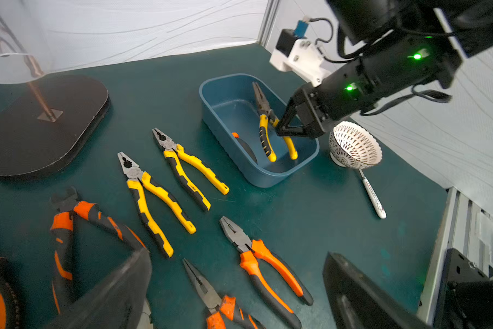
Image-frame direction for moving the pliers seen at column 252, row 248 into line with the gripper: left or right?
Left.
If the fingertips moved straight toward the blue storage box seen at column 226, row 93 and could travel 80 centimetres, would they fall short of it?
No.
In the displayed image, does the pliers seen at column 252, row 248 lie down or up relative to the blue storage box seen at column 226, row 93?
Down.
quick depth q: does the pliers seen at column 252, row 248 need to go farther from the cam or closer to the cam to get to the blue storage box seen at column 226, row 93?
Farther.
